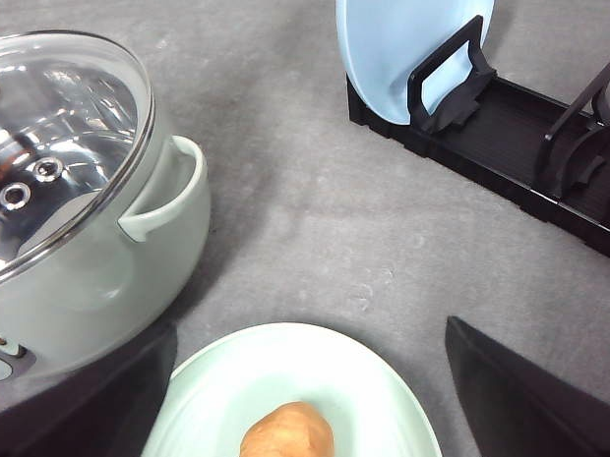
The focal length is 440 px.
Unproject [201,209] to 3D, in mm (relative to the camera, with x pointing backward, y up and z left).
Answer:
(-346, 15, 80)

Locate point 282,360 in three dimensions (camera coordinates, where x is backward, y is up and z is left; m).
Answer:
(-0.320, -0.095, 0.016)

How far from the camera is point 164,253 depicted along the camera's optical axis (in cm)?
30.7

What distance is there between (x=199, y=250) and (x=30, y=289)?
0.126 meters

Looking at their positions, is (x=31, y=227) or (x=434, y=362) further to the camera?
(x=31, y=227)

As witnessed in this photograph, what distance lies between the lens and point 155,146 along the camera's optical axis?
0.288 meters

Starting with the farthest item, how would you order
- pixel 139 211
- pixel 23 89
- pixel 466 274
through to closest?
pixel 23 89
pixel 466 274
pixel 139 211

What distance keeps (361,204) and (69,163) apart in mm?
267

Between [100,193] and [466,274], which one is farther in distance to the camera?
[466,274]

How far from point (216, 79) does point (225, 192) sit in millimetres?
177

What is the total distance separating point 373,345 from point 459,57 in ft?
0.945

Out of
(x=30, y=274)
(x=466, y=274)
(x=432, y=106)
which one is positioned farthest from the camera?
(x=432, y=106)

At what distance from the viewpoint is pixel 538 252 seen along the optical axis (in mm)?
348

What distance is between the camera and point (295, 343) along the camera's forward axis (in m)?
0.318

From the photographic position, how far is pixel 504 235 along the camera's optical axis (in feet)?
1.183

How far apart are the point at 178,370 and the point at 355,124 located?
0.288 meters

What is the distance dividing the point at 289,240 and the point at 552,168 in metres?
0.217

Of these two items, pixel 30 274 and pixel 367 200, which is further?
pixel 367 200

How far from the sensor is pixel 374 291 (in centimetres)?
34.9

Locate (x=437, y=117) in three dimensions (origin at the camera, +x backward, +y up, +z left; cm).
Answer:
(-41.4, 10.4, -12.4)

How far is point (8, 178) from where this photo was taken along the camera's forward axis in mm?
401

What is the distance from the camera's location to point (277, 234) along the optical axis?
0.392m

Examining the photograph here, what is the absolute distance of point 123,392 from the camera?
0.095m
